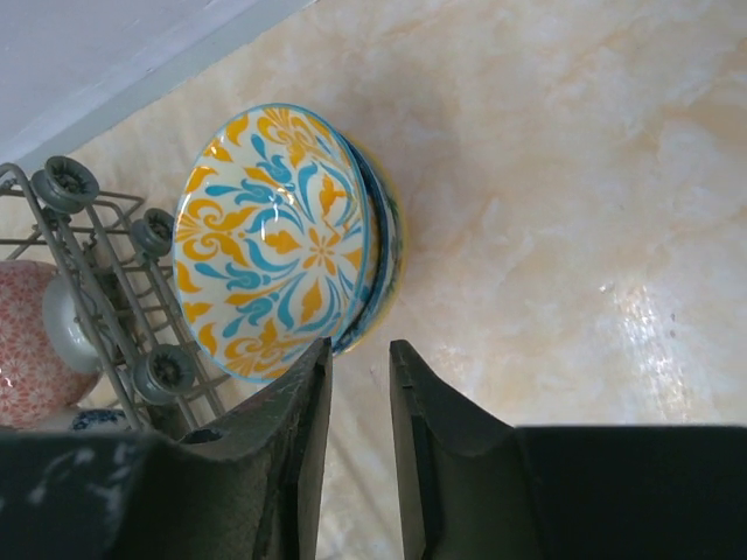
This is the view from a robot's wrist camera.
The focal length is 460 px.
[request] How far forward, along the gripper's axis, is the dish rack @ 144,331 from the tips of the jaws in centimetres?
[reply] 7.3
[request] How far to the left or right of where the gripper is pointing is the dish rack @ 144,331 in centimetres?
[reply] left 13.3
